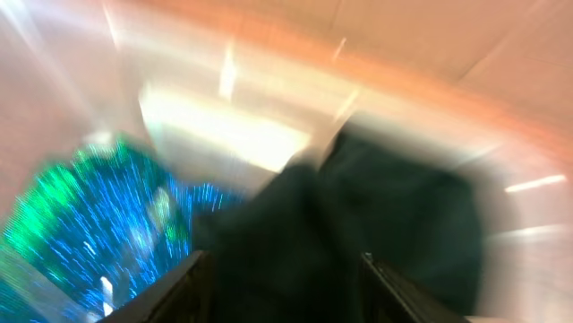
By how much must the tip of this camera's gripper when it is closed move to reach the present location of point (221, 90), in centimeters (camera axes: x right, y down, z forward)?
(-5.8, -10.0, 17.6)

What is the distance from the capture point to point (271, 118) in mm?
264

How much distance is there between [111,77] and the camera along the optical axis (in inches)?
10.37

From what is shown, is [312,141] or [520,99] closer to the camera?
[312,141]

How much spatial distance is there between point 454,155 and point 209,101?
23.3 cm

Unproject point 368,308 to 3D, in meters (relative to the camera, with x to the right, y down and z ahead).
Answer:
(0.025, 0.044, 0.086)

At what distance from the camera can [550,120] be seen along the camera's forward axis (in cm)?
30.2

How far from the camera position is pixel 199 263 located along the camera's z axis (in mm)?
85

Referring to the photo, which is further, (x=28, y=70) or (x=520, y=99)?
(x=520, y=99)

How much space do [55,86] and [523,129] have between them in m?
0.448

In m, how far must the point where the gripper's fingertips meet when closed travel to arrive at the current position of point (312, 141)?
0.174

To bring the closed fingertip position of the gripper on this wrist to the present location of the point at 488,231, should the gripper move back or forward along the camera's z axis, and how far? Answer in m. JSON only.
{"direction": "forward", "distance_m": 0.142}

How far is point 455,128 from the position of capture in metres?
0.284

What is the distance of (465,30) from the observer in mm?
262

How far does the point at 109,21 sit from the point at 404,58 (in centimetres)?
30.6

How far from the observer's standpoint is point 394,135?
27.2cm

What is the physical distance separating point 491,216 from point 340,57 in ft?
0.662

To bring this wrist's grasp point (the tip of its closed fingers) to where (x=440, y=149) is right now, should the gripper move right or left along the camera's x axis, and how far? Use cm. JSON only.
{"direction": "right", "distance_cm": 14.7}

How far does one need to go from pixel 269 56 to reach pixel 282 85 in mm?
37

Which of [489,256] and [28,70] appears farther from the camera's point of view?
[28,70]

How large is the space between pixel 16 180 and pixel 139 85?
4.68 inches

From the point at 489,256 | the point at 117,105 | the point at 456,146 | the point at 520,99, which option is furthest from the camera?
the point at 520,99

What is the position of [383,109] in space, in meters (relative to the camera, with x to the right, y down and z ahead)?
(0.097, -0.049, 0.283)

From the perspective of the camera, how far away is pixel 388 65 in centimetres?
30.5

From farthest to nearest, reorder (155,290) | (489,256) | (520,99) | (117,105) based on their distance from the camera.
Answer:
(520,99), (117,105), (489,256), (155,290)

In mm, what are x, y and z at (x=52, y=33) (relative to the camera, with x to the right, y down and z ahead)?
(-221, -121, 274)

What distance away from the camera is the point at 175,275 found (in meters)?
0.073
